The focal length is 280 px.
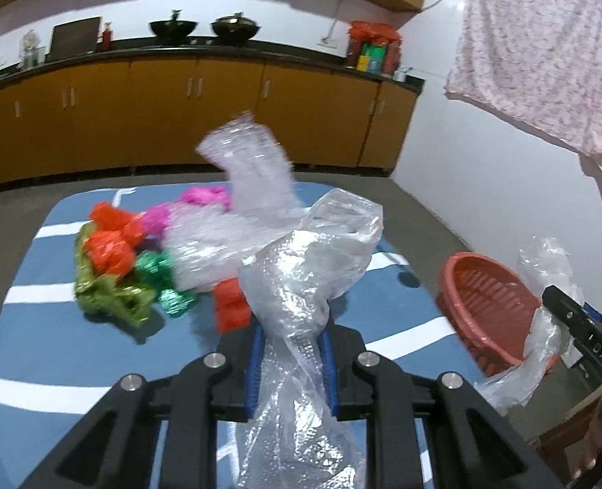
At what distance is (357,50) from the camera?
5.696 ft

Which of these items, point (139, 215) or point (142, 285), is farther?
point (139, 215)

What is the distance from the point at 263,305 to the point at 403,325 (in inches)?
9.93

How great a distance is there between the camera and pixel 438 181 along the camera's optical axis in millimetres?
1684

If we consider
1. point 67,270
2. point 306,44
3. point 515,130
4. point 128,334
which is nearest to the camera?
point 128,334

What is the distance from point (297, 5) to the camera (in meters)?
1.482

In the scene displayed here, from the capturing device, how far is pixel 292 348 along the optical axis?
0.092m

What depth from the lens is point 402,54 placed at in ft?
5.737

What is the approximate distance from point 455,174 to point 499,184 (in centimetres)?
34.0

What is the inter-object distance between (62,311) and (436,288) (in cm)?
129.4

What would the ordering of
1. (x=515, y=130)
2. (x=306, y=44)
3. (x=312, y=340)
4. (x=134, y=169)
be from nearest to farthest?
(x=312, y=340)
(x=515, y=130)
(x=134, y=169)
(x=306, y=44)

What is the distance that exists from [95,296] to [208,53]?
1443mm

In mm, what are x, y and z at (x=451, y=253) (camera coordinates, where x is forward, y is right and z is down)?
(1416, 858, 53)

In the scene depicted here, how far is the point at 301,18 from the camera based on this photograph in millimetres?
1560

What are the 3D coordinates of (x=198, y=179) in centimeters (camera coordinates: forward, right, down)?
(150.8, -59.3, -37.6)

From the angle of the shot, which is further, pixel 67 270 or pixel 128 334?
pixel 67 270

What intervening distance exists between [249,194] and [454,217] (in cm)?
168.8

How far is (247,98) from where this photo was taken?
1.391 m

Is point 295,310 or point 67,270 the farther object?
point 67,270

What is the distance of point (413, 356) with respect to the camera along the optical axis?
0.266 m

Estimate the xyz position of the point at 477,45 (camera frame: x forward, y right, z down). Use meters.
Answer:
(1.102, 1.101, -1.212)

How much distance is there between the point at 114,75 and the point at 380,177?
1.983 meters

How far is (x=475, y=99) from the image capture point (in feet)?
4.109
